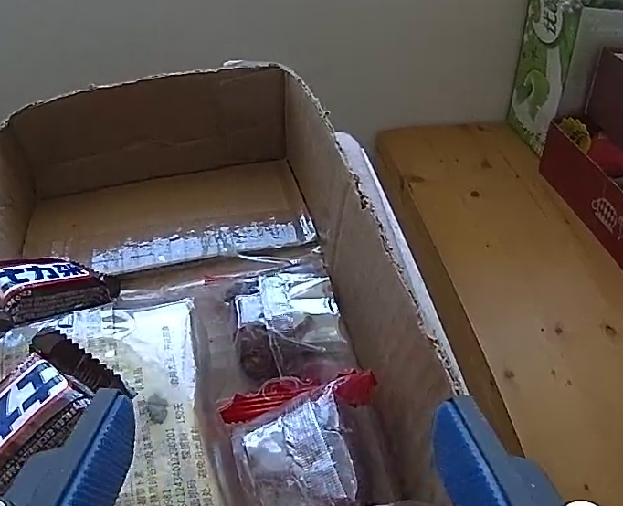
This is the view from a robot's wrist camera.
What's farther from the viewpoint: point (174,428) or point (418,140)?
Answer:
point (418,140)
Can you estimate how far point (251,41) is from point (26,292)? Give it in inches.
Answer:
approximately 22.1 inches
Camera distance of point (251,41)? Give it in inches.
Answer:
approximately 26.7 inches
How far is point (371,153) from me, looking through this camera? Give it in inches.
Answer:
approximately 33.0 inches
